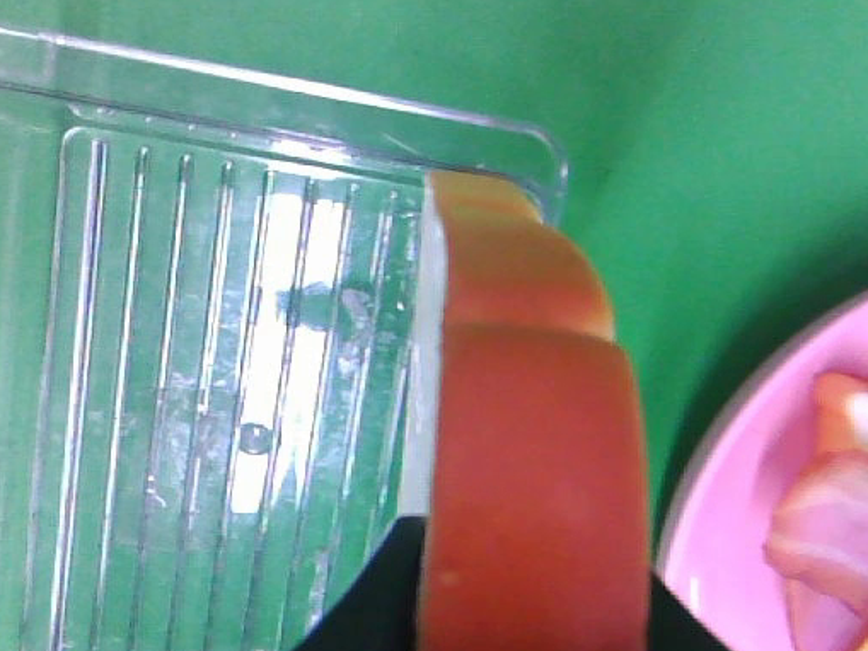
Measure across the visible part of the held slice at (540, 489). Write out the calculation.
Physical size: about 1.9 cm
Endpoints: (434, 485), (645, 494)
Apparent size = sqrt((645 - 434)^2 + (494 - 485)^2) = 211 px
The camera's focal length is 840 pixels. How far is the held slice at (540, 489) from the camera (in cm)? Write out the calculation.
Depth = focal length * physical size / apparent size = 840 * 1.9 / 211 = 7.6 cm
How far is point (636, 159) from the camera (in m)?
0.240
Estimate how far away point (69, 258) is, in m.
0.231
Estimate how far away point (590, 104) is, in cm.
23.6
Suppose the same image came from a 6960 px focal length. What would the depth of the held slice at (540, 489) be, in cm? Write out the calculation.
Depth = focal length * physical size / apparent size = 6960 * 1.9 / 211 = 62.7 cm
